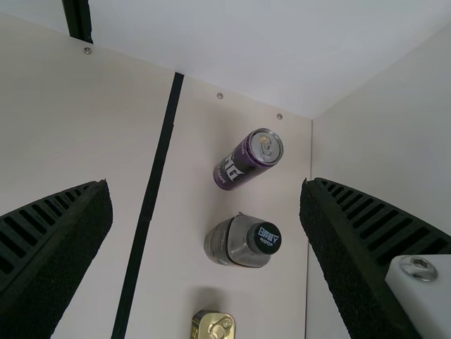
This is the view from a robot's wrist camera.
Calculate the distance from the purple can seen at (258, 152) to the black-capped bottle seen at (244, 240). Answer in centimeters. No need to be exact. around 12 cm
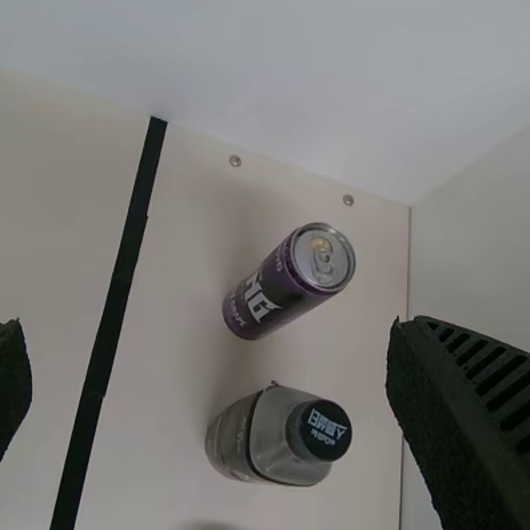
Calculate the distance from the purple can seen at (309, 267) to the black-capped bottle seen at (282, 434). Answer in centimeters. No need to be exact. around 12 cm
